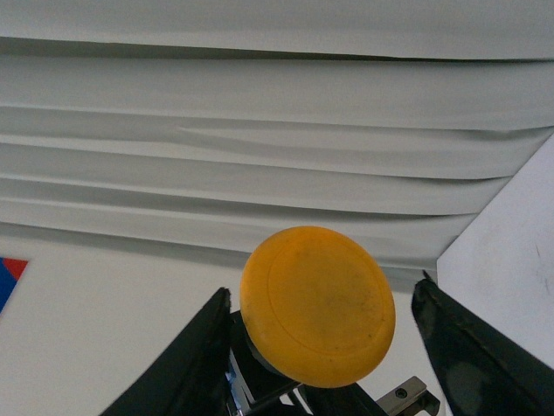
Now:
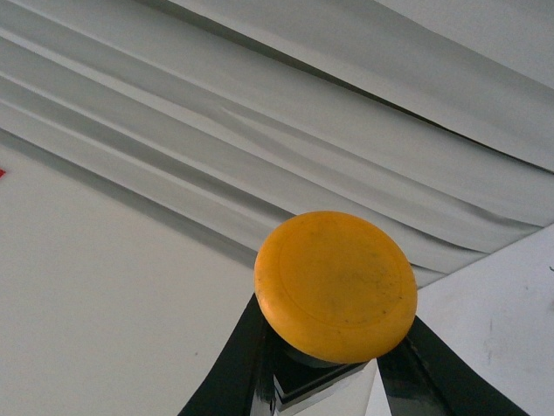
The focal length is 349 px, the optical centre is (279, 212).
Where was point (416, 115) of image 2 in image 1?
[364, 58]
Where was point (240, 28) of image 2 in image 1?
[151, 41]
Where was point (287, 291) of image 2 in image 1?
moved
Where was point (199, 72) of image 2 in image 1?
[138, 101]
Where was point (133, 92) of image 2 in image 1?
[94, 145]
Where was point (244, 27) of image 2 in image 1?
[154, 39]
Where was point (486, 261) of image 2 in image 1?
[512, 185]
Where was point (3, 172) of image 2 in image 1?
[27, 262]
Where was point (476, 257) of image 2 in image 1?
[500, 184]
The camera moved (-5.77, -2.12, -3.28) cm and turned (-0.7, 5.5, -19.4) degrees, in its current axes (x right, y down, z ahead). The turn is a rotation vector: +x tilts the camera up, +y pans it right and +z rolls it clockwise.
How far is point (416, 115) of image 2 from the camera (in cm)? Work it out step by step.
In image 1: (364, 58)
Lens distortion: small
Corrected for the turn = (364, 58) rotated by (0.7, -5.5, 19.4) degrees = (376, 88)
Shift in x = 376 − 416 = -40 px
Pixels from centre = 376 − 279 = 97 px
Depth = (focal length × move right − pixels from centre × move ahead) ÷ shift = (349 × (-5.77) − 97 × (-3.28)) ÷ (-40) = (-2013.73 − (-318.16)) ÷ (-40) = -1695.57 ÷ (-40) = 42.4 cm
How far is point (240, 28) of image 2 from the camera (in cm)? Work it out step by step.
In image 1: (151, 41)
Lens distortion: small
Corrected for the turn = (151, 41) rotated by (0.7, -5.5, 19.4) degrees = (180, -10)
Shift in x = 180 − 240 = -60 px
Pixels from centre = 180 − 279 = -99 px
Depth = (focal length × move right − pixels from centre × move ahead) ÷ shift = (349 × (-5.77) − (-99) × (-3.28)) ÷ (-60) = (-2013.73 − 324.72) ÷ (-60) = -2338.45 ÷ (-60) = 39.0 cm
